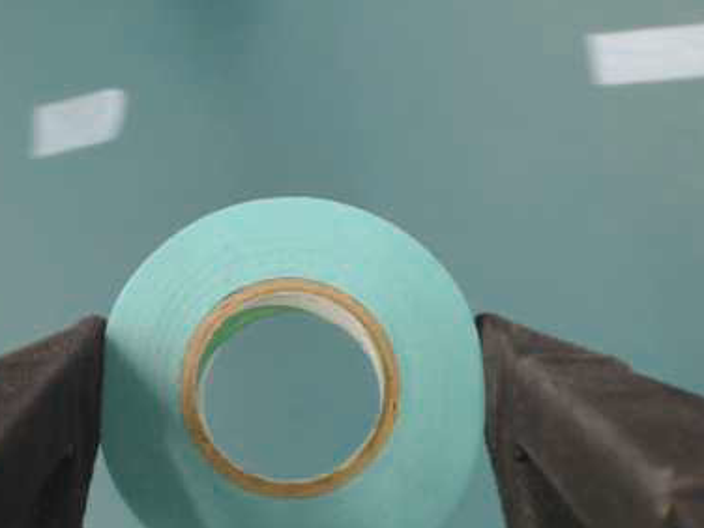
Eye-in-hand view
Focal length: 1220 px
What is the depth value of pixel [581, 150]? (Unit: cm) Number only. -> 35.1
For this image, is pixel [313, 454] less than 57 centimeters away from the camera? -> Yep.
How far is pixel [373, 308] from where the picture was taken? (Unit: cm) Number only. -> 16.1
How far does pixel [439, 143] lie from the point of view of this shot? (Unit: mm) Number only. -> 355
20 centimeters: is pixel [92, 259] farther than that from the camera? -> Yep.
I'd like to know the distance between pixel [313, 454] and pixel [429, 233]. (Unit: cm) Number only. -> 7.1
